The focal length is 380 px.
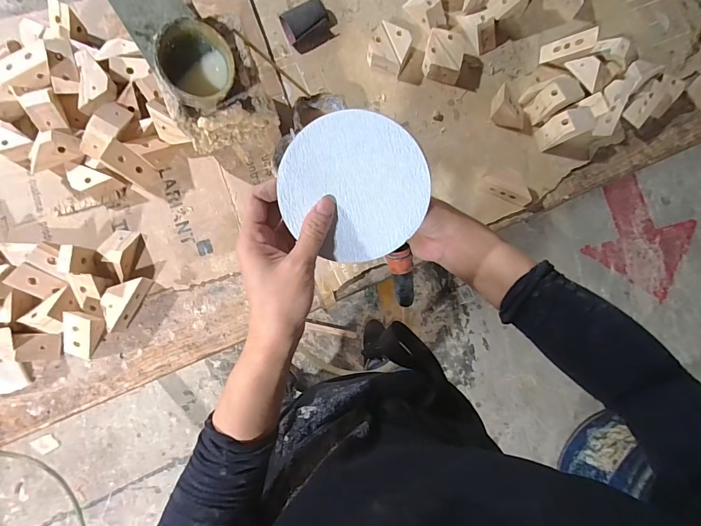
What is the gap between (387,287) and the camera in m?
1.374

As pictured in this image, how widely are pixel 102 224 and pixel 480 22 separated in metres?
0.686

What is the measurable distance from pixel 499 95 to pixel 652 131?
27.9cm

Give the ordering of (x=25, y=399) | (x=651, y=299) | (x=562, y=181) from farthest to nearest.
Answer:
1. (x=651, y=299)
2. (x=562, y=181)
3. (x=25, y=399)

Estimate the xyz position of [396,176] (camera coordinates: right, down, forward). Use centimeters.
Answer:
(3.7, -7.0, 30.2)

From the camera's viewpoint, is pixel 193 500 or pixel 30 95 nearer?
pixel 193 500

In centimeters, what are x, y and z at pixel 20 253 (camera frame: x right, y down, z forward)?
(-46.3, -1.4, 52.7)

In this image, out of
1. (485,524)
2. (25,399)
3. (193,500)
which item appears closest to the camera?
(485,524)

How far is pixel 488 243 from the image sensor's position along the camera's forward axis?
1.167 feet

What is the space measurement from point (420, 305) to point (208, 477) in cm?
115.8

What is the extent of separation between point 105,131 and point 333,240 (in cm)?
40.6

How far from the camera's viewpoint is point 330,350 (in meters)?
1.339

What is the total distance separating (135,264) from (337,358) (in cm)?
89.3

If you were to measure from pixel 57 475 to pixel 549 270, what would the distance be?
156.3cm

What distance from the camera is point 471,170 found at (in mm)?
611

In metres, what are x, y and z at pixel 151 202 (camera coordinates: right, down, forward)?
(-0.306, -0.094, 0.577)

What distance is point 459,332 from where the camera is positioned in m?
1.367

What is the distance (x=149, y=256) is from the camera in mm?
566

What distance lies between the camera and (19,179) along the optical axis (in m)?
0.563

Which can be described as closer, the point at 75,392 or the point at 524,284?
the point at 524,284

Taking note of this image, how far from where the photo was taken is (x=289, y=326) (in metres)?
0.290

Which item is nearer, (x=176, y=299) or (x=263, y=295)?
(x=263, y=295)

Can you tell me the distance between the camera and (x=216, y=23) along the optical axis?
474 mm
